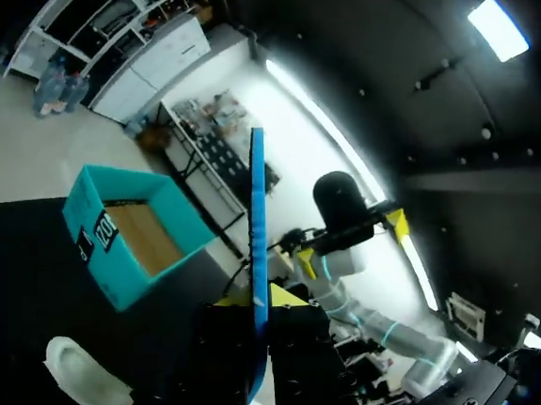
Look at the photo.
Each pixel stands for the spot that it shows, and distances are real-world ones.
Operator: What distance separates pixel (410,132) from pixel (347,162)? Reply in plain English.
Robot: The segment joining pixel (410,132) and pixel (347,162) has a length of 120 centimetres.
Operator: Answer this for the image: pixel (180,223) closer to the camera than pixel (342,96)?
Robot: Yes
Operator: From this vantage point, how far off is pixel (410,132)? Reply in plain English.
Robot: In camera coordinates, pixel (410,132) has a depth of 221 centimetres.
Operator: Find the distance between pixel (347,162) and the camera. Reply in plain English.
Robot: The picture puts pixel (347,162) at a depth of 310 centimetres.
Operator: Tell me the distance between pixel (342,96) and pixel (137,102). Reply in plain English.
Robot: The distance separating pixel (342,96) and pixel (137,102) is roughly 329 centimetres.
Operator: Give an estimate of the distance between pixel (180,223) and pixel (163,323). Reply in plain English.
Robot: Straight-line distance, pixel (180,223) to pixel (163,323): 38 centimetres.
